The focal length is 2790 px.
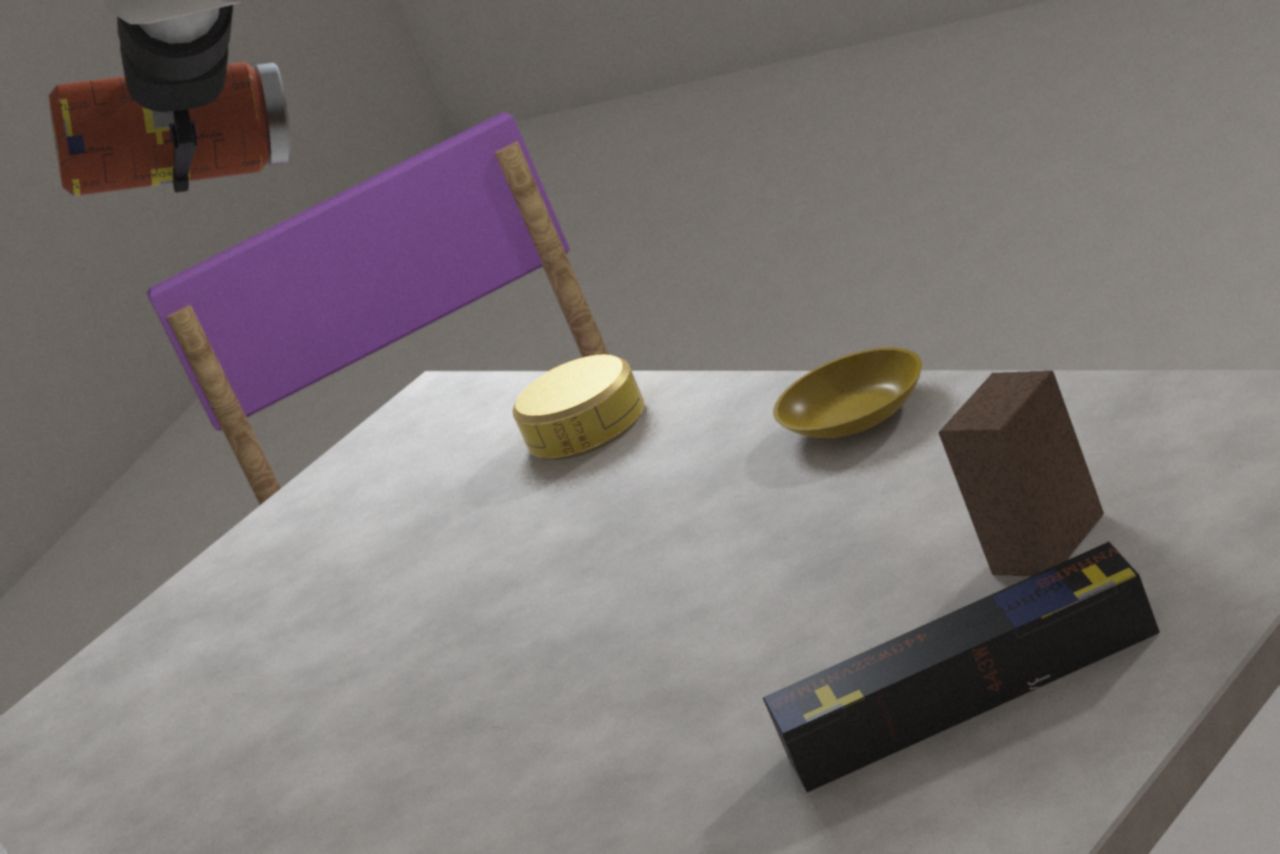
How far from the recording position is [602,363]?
6.155 ft

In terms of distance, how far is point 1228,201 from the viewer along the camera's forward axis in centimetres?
416.6

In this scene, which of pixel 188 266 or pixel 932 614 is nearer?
pixel 932 614

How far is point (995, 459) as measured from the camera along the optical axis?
57.10 inches

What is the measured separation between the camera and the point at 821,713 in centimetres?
136.7

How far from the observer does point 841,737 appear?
4.498 feet

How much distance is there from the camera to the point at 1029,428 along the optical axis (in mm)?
1458

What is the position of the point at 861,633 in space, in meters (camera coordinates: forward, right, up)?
(1.498, 0.119, -0.111)

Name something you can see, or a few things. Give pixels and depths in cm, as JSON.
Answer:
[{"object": "box", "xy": [961, 665], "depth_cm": 137.0}, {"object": "bowl", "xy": [849, 393], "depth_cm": 176.1}]

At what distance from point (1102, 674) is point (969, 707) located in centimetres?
6.7

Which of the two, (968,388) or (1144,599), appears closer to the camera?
(1144,599)

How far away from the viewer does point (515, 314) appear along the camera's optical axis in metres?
4.88

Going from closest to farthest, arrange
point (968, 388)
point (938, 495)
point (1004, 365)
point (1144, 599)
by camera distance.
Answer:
point (1144, 599) < point (938, 495) < point (968, 388) < point (1004, 365)

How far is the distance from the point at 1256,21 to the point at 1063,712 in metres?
3.62

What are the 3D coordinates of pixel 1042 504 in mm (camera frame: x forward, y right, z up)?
(1466, 212, -41)

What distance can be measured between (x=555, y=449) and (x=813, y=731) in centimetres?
51.5

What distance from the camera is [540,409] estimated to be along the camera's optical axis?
6.057ft

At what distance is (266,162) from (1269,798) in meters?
1.47
